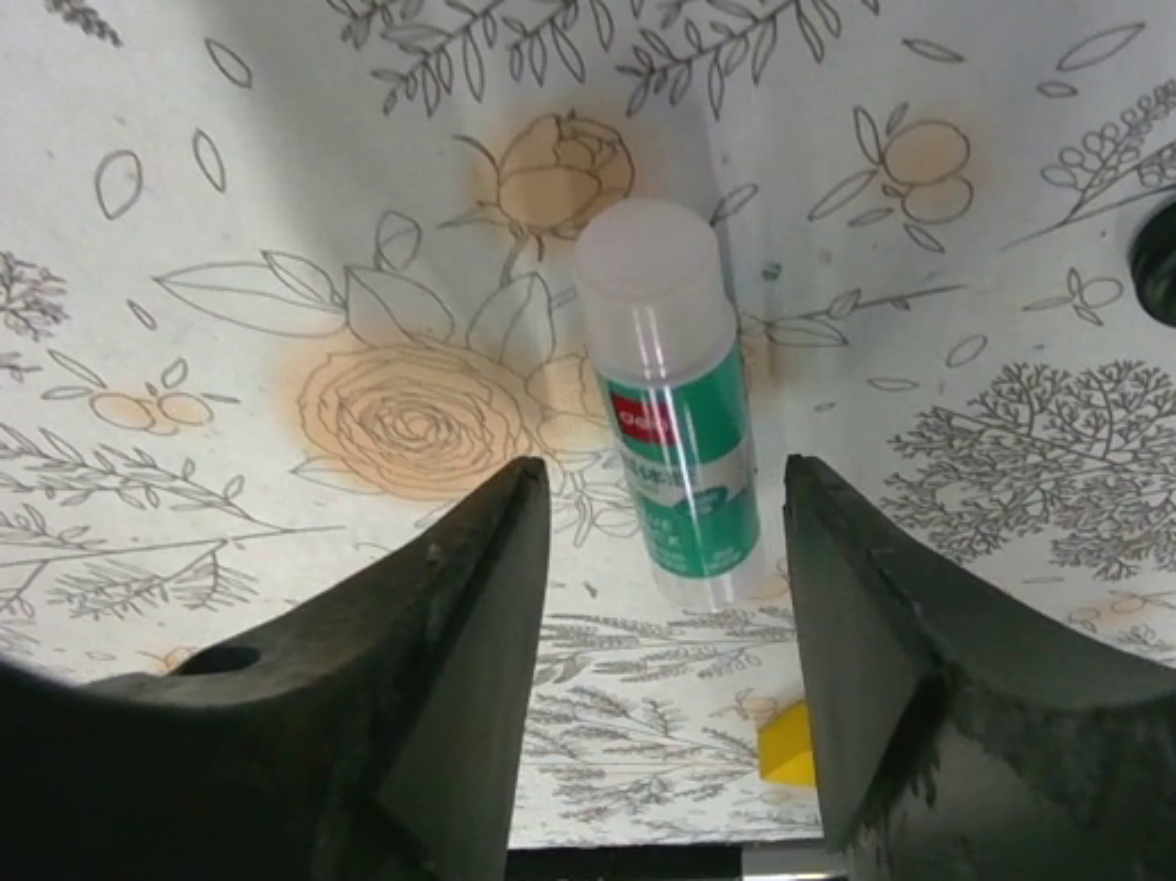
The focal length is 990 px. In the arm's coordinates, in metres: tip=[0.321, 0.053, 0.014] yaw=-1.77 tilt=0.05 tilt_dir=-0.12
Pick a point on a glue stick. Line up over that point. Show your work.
Glue stick: at (657, 314)
Where the gripper would land: (664, 474)
Gap right in the image ~ -0.001 m
Gap up in the image ~ 0.044 m
Image right, in the arm's axes = (cos(yaw), sin(yaw)) = (cos(-1.77), sin(-1.77)) = (-0.198, -0.980)
Image up, in the arm's axes = (-sin(yaw), cos(yaw)) = (0.980, -0.198)
Move = gap right * image right + gap up * image up = -0.001 * (-0.198, -0.980) + 0.044 * (0.980, -0.198) = (0.043, -0.008) m
Goal = tip + move = (0.321, 0.053) + (0.043, -0.008) = (0.364, 0.045) m
Length of the move = sqrt(0.043**2 + (-0.008)**2) = 0.044 m
Lined up to begin with (within 0.02 m)? 0.044 >= 0.02, so no
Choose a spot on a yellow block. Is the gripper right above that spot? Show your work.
Yellow block: at (784, 739)
Where the gripper would land: (664, 474)
Gap right in the image ~ 0.028 m
Gap up in the image ~ -0.123 m
Image right, in the arm's axes = (cos(yaw), sin(yaw)) = (cos(-1.77), sin(-1.77)) = (-0.198, -0.980)
Image up, in the arm's axes = (-sin(yaw), cos(yaw)) = (0.980, -0.198)
Move = gap right * image right + gap up * image up = 0.028 * (-0.198, -0.980) + (-0.123) * (0.980, -0.198) = (-0.126, -0.003) m
Goal = tip + move = (0.321, 0.053) + (-0.126, -0.003) = (0.195, 0.050) m
Length of the move = sqrt((-0.126)**2 + (-0.003)**2) = 0.126 m
Lined up (within 0.02 m)? 0.126 >= 0.02, so no
